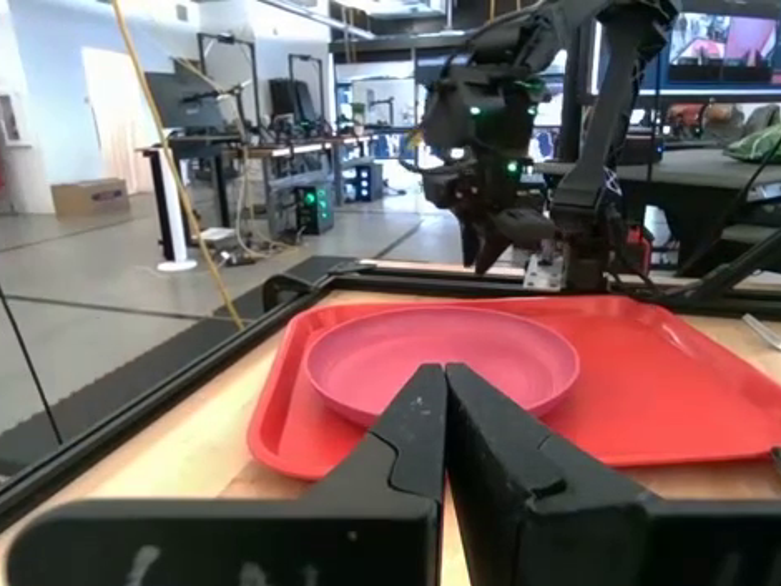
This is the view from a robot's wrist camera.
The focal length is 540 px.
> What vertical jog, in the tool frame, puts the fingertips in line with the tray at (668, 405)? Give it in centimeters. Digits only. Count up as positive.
-18.6
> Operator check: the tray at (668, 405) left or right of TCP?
right
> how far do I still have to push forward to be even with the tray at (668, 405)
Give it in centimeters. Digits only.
31.0
